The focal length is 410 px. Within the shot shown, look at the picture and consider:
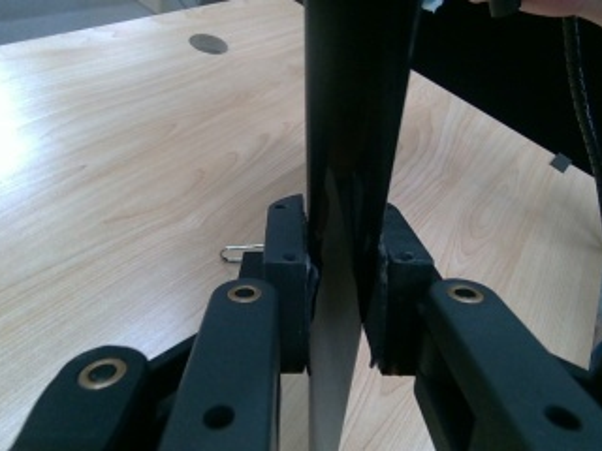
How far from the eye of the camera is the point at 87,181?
313mm

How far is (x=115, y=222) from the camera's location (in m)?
0.296

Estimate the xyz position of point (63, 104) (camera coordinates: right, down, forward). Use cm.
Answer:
(-21.7, -11.1, 36.1)

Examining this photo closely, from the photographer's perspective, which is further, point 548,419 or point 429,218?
point 429,218

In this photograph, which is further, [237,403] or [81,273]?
[81,273]

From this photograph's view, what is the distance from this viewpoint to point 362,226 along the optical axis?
8.1cm

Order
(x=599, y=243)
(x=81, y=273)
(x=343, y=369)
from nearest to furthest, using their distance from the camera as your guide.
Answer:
(x=343, y=369) < (x=81, y=273) < (x=599, y=243)

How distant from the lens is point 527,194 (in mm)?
487

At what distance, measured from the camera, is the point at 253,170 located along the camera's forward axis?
0.376 meters

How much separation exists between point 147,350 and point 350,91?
0.741 feet

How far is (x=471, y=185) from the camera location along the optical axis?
0.465 m

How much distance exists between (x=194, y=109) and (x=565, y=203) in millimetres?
443

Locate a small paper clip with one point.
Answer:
[237, 252]

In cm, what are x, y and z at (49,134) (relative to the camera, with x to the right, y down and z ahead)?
(-21.1, -7.7, 33.3)

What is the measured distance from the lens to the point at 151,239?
295 mm

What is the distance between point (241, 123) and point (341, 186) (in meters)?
0.362

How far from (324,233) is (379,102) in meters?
0.029

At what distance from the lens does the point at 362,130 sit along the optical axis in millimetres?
70
